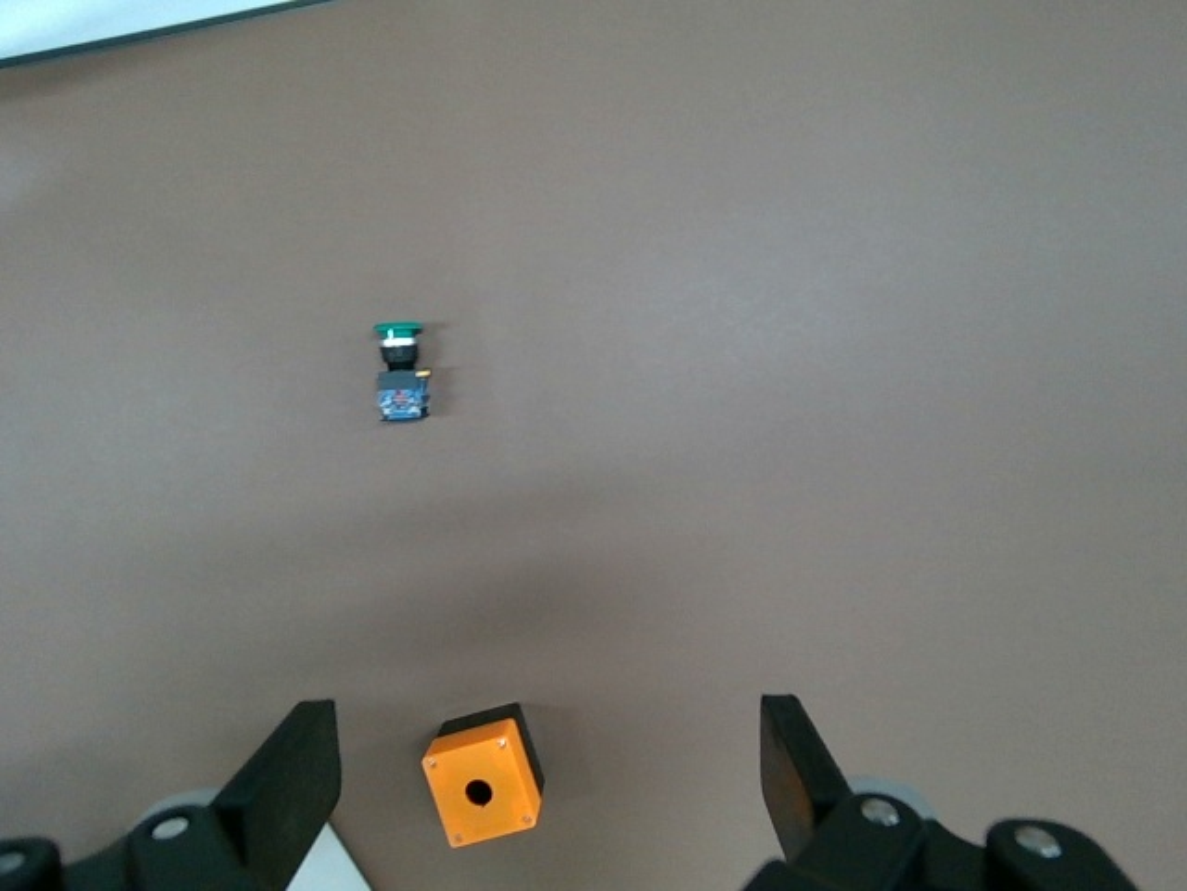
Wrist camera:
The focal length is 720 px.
To grasp the orange box at (485, 773), the gripper must open about 4 in.
